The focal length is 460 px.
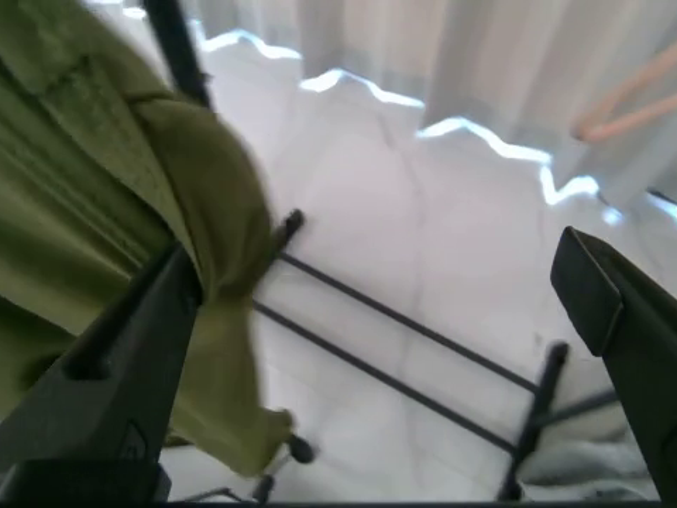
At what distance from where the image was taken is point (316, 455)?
36.54 inches

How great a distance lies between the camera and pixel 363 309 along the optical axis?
1067 mm

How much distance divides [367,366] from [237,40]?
1.14m

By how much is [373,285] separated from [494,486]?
0.49 m

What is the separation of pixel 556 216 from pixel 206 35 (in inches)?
47.09

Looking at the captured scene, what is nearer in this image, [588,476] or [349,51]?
[588,476]

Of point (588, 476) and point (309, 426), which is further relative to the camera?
point (309, 426)

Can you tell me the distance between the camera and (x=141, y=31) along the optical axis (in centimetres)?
149.4

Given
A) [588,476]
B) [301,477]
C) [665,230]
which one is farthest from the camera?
[665,230]

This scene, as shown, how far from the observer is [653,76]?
865 mm

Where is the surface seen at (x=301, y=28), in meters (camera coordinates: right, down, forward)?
(-0.105, -0.630, 1.280)

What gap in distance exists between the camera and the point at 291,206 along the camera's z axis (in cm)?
119.5

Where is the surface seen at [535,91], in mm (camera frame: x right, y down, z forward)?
(491, -407, 1126)

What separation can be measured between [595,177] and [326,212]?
698 millimetres

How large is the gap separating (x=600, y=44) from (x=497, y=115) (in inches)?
12.55

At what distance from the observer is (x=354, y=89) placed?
140.6cm

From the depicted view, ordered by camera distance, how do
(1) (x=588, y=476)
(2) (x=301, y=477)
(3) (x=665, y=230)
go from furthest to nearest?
1. (3) (x=665, y=230)
2. (2) (x=301, y=477)
3. (1) (x=588, y=476)

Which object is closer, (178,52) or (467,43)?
(178,52)

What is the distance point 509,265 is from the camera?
111.1cm

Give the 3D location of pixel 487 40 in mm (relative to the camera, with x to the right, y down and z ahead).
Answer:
(360, -518, 1096)

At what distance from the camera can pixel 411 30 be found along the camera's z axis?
118.2 centimetres

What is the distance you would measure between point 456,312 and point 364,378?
26.2 centimetres

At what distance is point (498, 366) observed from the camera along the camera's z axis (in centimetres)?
99.6
